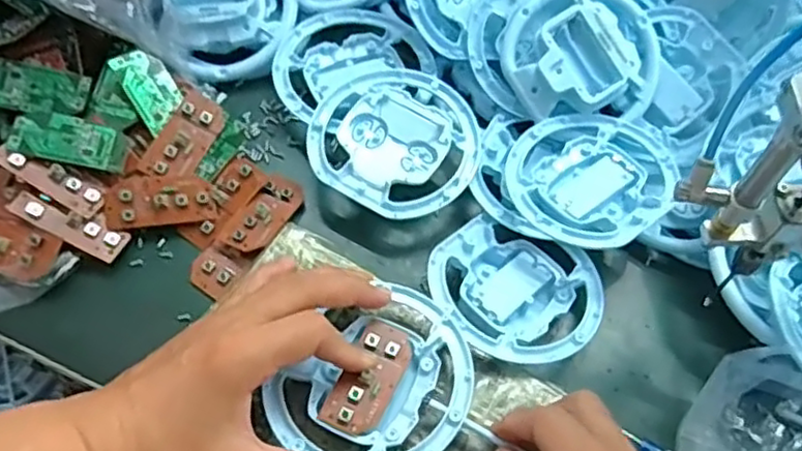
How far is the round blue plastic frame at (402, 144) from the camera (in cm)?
43.5
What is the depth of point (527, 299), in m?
0.396
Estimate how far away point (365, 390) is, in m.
0.351
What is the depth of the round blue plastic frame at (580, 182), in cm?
42.8
